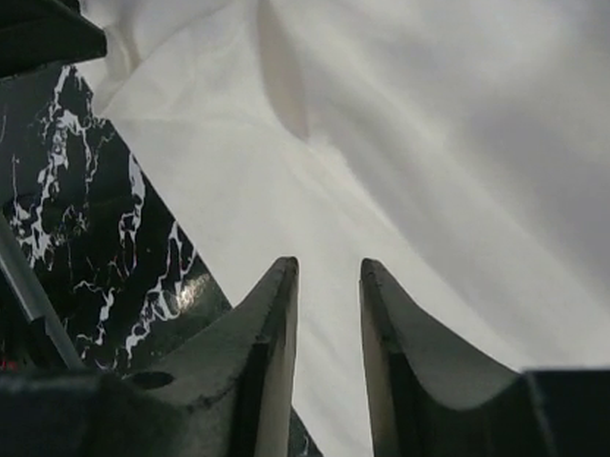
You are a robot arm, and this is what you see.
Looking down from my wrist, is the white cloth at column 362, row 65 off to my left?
no
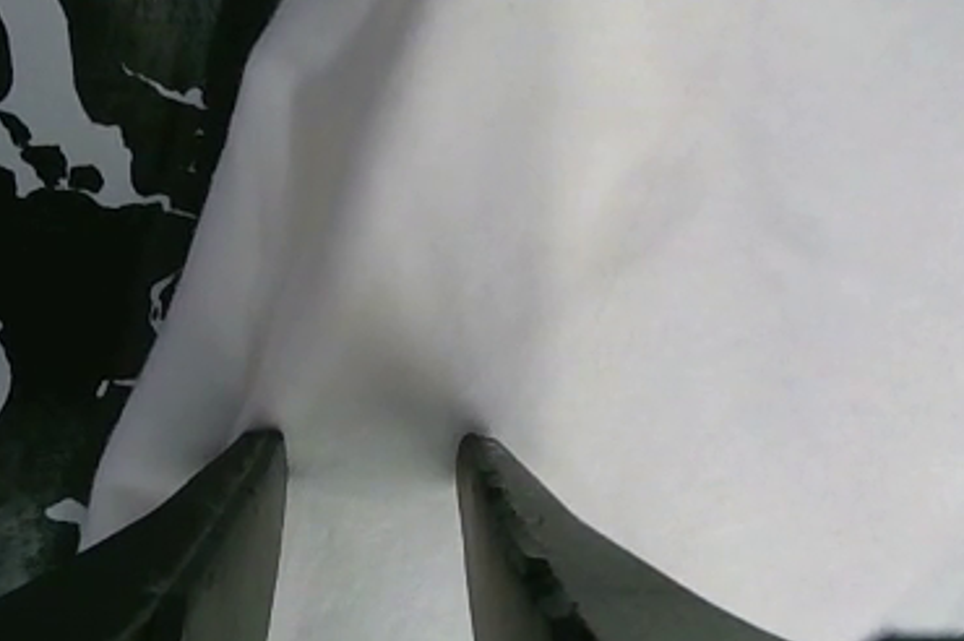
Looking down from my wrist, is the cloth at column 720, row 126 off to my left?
no
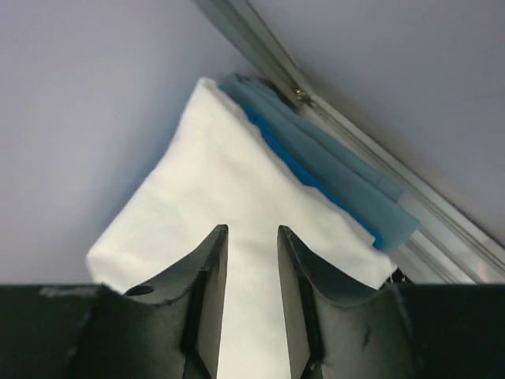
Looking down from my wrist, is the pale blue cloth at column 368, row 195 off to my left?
no
